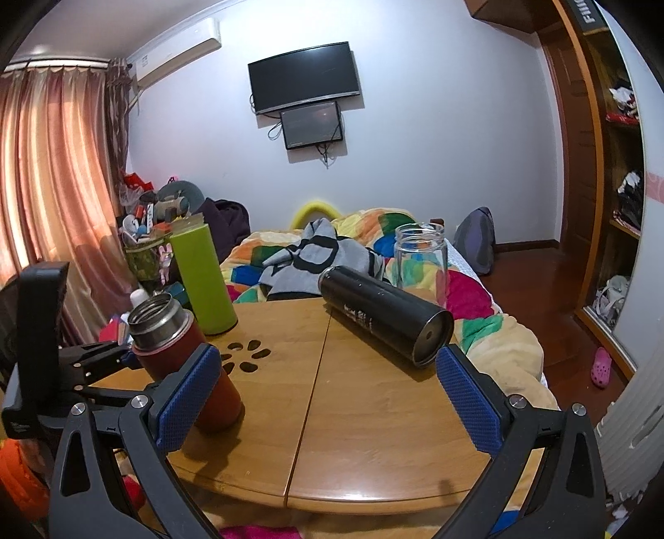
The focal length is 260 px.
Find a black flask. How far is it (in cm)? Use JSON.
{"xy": [386, 315], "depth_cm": 25.6}
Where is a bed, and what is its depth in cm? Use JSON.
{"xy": [384, 222], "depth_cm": 95.3}
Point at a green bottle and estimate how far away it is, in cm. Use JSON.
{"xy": [203, 278], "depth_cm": 33.8}
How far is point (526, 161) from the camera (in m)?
1.435
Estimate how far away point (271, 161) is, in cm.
170.8
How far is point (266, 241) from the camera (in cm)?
100.8
